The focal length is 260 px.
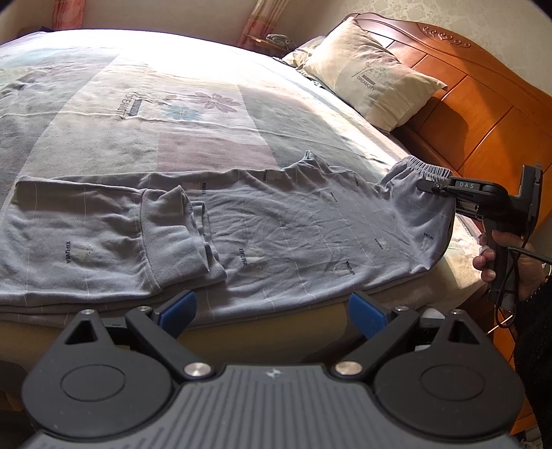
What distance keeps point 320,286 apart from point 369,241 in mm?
123

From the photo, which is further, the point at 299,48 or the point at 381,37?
the point at 299,48

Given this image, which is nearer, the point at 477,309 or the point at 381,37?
the point at 477,309

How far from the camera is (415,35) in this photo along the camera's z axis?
0.900 metres

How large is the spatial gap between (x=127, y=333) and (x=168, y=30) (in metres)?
2.606

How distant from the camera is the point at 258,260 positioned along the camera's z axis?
0.228 meters

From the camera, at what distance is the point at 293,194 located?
1.058 ft

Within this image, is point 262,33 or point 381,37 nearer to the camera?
point 381,37

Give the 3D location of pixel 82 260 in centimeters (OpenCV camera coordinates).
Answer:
(-14.2, 2.0, 15.2)

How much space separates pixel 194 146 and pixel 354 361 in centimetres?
32.2

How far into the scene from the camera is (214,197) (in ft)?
0.834

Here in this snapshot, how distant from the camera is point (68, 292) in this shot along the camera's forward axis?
0.432ft

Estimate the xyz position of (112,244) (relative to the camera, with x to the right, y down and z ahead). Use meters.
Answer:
(-0.125, 0.008, 0.171)

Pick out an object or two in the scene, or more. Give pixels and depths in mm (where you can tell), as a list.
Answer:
- pillow (372, 86): 847 mm
- patterned bedsheet (145, 104): 355 mm
- ribbed waistband (425, 169): 331 mm
- wooden headboard (482, 104)

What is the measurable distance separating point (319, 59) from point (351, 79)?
0.258 m

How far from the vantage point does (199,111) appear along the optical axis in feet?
1.326

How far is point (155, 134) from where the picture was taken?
0.306 meters

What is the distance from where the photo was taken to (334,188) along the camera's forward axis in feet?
1.231
